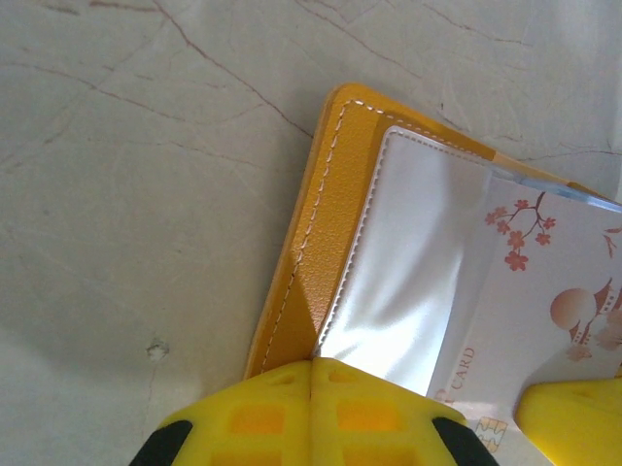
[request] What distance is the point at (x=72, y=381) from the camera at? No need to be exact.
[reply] approximately 3 inches
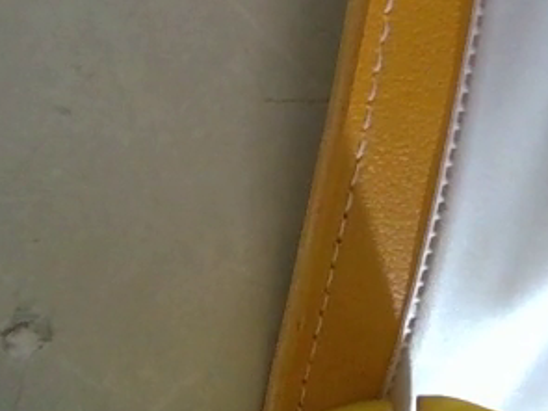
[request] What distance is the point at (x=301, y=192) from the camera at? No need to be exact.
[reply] approximately 3 inches
